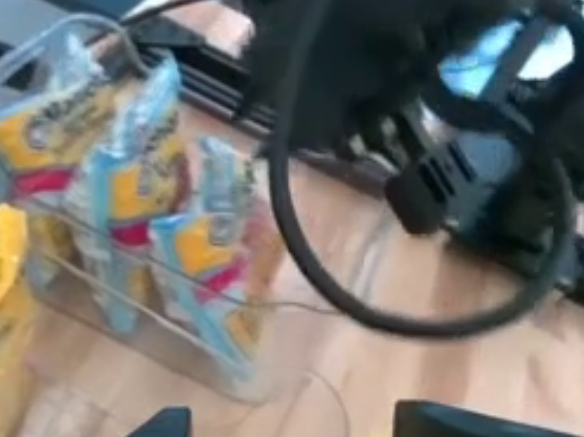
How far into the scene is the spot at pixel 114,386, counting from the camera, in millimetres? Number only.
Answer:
450
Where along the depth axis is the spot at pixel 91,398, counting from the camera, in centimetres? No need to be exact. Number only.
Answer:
44
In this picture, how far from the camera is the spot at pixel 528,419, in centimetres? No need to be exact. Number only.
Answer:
57
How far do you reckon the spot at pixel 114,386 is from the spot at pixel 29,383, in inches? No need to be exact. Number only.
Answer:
2
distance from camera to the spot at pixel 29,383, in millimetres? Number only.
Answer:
428
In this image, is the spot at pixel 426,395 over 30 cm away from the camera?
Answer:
Yes.
